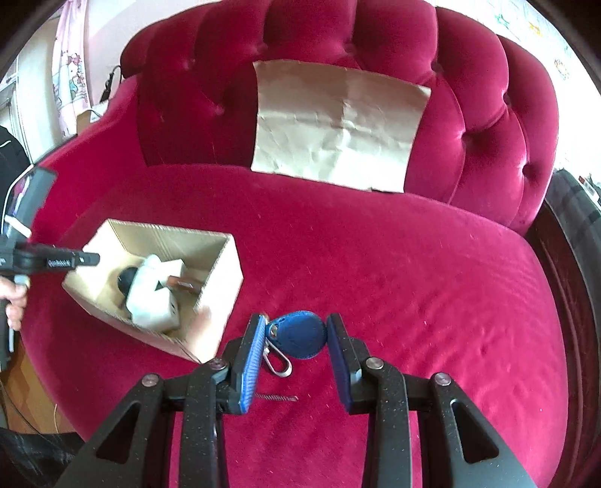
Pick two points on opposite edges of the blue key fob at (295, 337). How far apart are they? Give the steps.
Physical span ≈ 2.4 cm
Edges: (295, 311), (295, 359)
Apparent span = 359 - 311 = 48 px
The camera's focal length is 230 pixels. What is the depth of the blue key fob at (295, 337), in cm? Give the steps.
Depth = focal length × physical span / apparent span = 230 × 2.4 / 48 = 11.5 cm
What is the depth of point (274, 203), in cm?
36.8
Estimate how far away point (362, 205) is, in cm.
37.1
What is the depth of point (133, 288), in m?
0.201
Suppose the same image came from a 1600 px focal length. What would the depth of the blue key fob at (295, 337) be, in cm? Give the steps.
Depth = focal length × physical span / apparent span = 1600 × 2.4 / 48 = 80.0 cm
